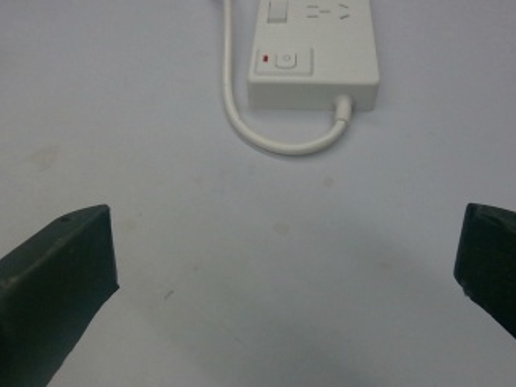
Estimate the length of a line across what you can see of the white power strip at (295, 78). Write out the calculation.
Real size ≈ 10.6 cm
Opposite edges: (223, 78), (378, 78)
Size in the image = 378 − 223 = 155 px
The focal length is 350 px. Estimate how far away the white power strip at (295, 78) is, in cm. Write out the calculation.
Depth = focal length × real size / size in the image = 350 × 10.6 / 155 = 23.9 cm
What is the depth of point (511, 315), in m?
0.076
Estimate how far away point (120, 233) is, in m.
0.204
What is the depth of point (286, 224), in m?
0.200
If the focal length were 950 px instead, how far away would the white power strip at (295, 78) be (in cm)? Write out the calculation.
Depth = focal length × real size / size in the image = 950 × 10.6 / 155 = 65.0 cm
